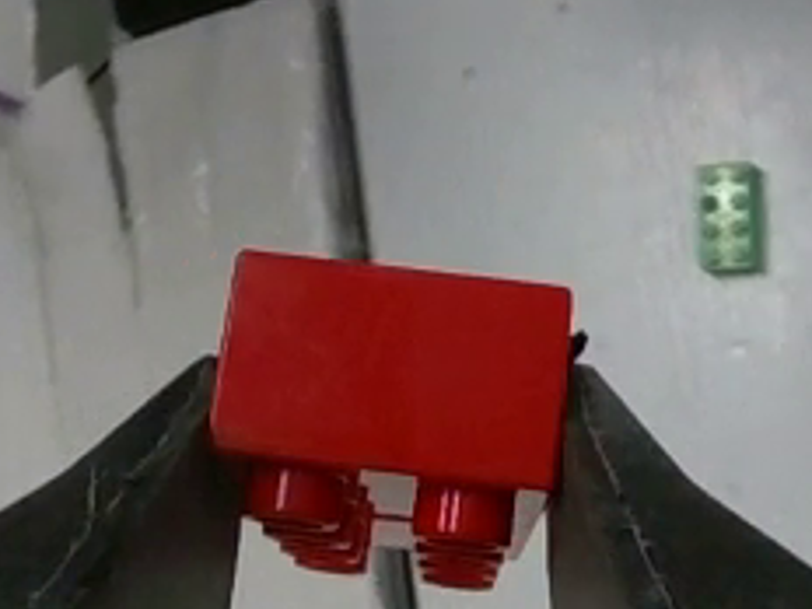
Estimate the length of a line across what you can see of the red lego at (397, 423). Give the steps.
Real span ≈ 3.2 cm
Edge pixels: (213, 401), (557, 443)
Span in the image = √((557 - 213)² + (443 - 401)²) = 347 px
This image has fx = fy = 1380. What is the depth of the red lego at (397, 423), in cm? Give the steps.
Depth = focal length · real span / span in the image = 1380 · 3.2 / 347 = 12.7 cm
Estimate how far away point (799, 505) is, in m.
0.394
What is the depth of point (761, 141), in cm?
41.4
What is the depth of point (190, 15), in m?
0.519
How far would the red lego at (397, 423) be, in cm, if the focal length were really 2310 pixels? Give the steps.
Depth = focal length · real span / span in the image = 2310 · 3.2 / 347 = 21.3 cm
